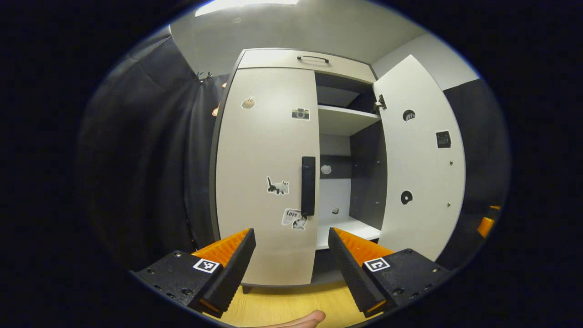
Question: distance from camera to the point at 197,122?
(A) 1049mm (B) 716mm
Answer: B

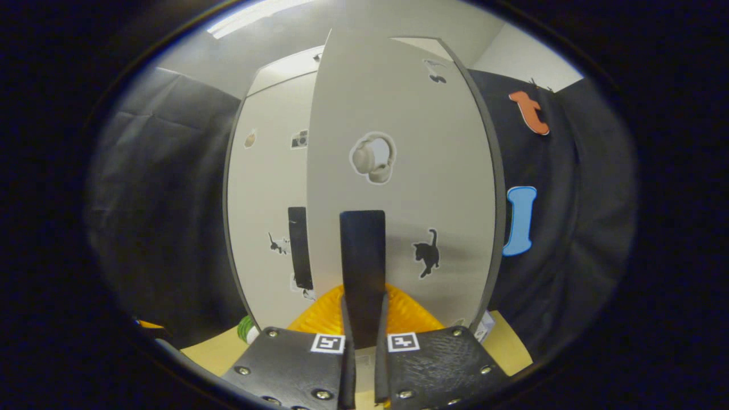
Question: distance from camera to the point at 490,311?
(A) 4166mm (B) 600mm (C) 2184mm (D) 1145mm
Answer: B

